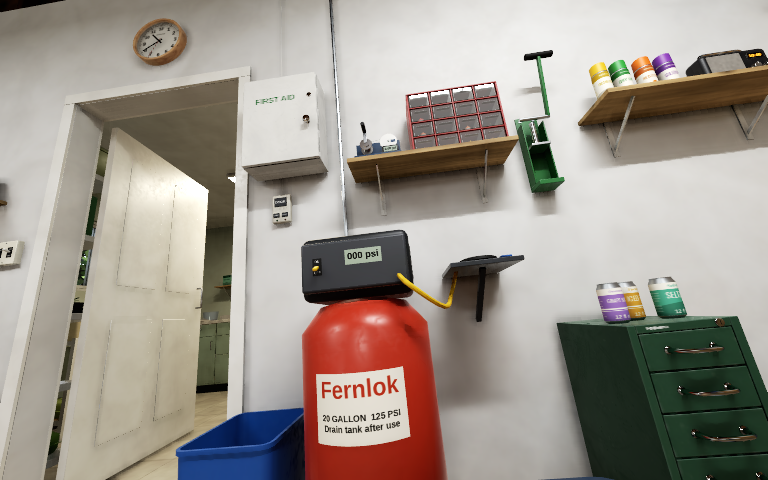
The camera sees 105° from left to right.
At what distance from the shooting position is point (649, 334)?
30.71 inches

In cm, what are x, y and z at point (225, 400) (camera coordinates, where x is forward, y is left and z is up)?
(325.9, 175.4, -177.6)

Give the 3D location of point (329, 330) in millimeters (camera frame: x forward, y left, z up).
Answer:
(786, 145, -241)

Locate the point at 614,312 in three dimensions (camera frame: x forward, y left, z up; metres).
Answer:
(0.890, -0.697, -0.219)

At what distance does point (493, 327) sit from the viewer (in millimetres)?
1198

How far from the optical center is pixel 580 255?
4.054 ft

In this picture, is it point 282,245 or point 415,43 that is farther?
point 415,43

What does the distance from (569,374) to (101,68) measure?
9.546 ft

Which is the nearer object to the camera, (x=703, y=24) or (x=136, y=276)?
(x=703, y=24)

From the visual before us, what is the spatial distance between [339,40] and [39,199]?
5.966ft

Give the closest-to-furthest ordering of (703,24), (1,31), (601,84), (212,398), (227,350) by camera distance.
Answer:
(601,84), (703,24), (1,31), (212,398), (227,350)

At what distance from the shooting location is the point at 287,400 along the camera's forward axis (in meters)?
1.202

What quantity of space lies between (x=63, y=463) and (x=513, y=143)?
2.544 m

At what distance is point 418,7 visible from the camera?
1646mm

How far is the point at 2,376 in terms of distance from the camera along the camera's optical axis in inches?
52.72

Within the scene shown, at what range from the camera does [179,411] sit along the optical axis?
7.123ft

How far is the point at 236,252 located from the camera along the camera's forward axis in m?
1.366

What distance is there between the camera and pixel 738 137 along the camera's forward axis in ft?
4.256

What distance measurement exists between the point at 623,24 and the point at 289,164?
181.6cm

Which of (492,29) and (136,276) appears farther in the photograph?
(136,276)

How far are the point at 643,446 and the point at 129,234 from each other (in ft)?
8.649

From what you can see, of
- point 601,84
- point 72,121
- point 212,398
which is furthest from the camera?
point 212,398

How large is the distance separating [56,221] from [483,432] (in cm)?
227.2
